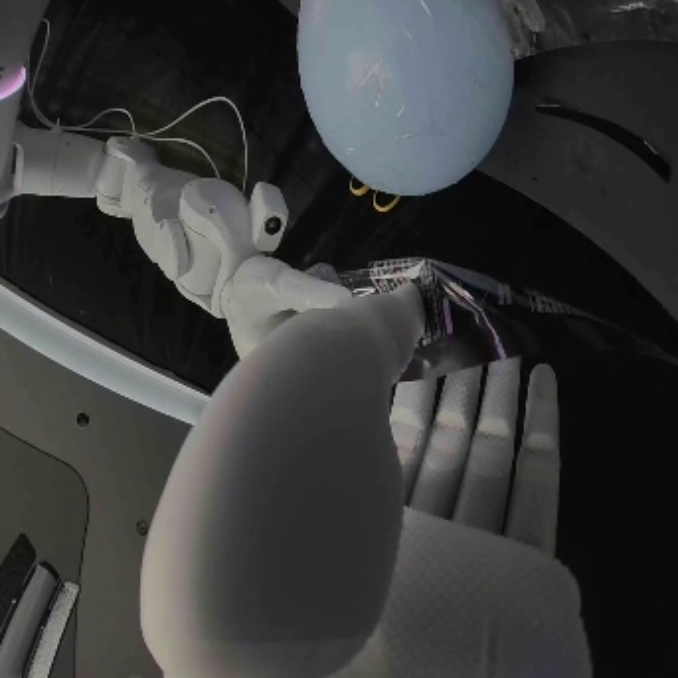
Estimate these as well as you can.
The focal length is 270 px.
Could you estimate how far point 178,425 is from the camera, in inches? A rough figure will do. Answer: 56 inches.
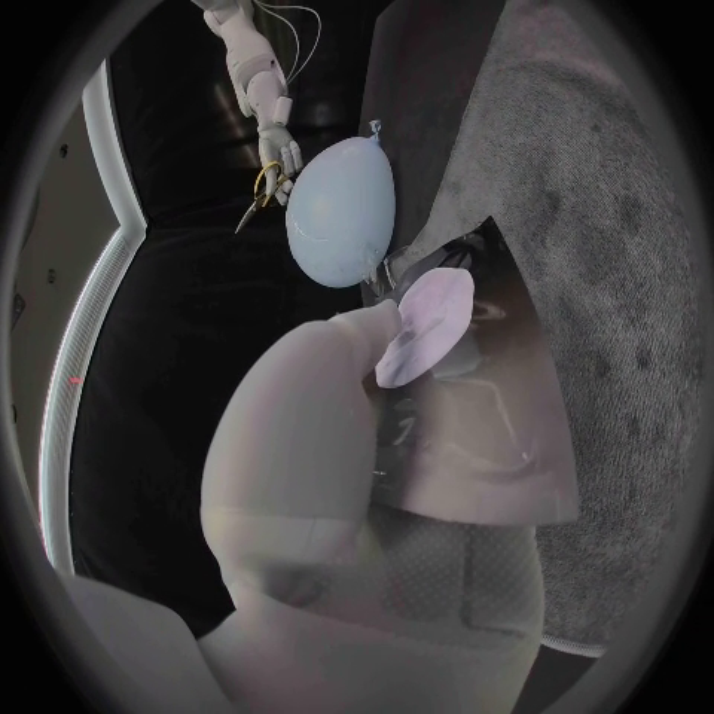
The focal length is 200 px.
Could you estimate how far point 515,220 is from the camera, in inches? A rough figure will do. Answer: 4 inches.
